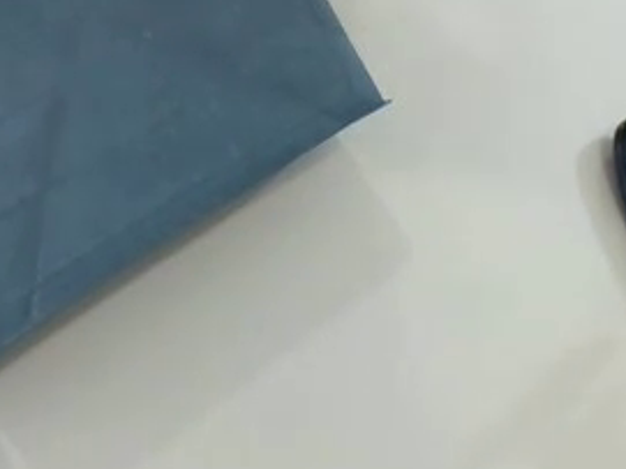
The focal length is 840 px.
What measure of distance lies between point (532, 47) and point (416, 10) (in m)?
0.080

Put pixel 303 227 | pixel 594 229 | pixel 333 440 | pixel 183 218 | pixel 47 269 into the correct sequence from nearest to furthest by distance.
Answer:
pixel 47 269 → pixel 183 218 → pixel 333 440 → pixel 303 227 → pixel 594 229

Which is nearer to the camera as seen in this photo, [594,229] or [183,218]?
[183,218]

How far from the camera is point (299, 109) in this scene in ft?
1.197

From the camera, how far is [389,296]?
42.0 centimetres

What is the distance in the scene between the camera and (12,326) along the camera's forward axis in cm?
29.9

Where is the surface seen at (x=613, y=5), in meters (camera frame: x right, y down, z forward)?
(0.206, -0.167, 0.552)

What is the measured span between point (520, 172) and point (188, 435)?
242 mm

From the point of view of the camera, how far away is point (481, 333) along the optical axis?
0.430 meters

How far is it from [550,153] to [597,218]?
4.7 centimetres

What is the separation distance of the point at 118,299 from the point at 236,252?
0.062 meters

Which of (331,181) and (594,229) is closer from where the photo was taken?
(331,181)

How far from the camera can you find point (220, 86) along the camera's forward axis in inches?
13.79

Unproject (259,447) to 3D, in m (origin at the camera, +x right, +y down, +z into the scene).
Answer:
(-0.025, 0.096, 0.374)

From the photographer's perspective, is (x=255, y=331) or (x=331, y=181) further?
(x=331, y=181)

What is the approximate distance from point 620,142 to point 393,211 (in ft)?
0.526

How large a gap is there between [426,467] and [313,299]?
0.100m

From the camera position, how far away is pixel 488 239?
0.451 m

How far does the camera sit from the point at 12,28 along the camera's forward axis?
316 mm

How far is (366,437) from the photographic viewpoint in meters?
0.391

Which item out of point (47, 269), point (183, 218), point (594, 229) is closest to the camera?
point (47, 269)

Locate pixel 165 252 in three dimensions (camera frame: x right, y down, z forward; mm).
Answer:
(-70, 8, 392)

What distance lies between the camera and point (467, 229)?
1.470 feet
